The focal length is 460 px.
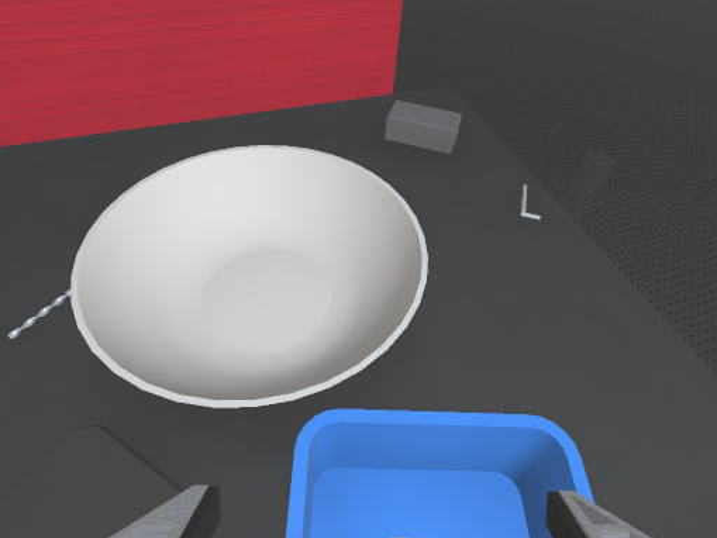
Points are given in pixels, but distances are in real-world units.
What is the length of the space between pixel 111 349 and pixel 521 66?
255.2 centimetres

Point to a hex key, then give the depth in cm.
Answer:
(524,204), 33.4 cm

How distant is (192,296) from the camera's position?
264 millimetres

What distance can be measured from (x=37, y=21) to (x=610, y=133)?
2091 millimetres

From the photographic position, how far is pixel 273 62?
53.3cm

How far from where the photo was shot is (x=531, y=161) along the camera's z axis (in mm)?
1805

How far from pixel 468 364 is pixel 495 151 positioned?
205mm

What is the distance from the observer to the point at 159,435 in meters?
0.22

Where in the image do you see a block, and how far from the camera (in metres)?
(423,126), 0.363 metres

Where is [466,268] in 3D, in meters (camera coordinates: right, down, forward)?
(0.069, 0.000, 0.295)

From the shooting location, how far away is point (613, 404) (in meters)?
0.24

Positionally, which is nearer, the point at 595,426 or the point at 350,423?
the point at 350,423

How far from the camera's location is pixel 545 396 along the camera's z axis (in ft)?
0.79

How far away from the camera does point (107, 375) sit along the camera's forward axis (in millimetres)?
235

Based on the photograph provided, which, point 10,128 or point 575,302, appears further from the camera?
point 10,128

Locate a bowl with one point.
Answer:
(248, 276)

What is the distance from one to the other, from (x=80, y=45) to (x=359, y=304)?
0.42 meters

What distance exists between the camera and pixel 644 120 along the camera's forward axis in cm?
204.8

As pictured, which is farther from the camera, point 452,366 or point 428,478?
point 452,366

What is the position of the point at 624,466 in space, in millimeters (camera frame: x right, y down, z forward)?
(126, 94, 218)
